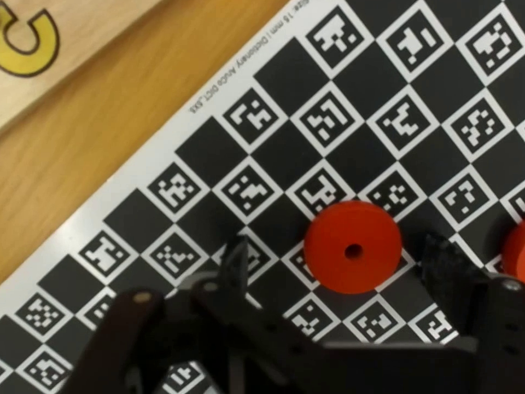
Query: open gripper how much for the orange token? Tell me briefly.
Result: Probably around 3.7 cm.
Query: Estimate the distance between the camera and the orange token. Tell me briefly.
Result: 15.5 cm from the camera.
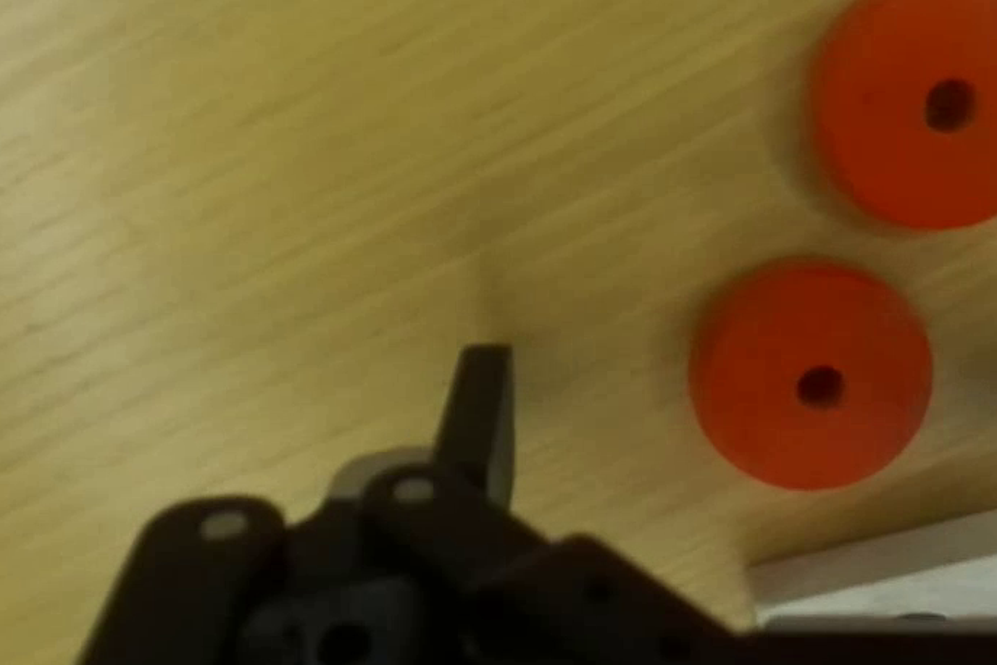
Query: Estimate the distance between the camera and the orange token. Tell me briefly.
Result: 16.2 cm from the camera.
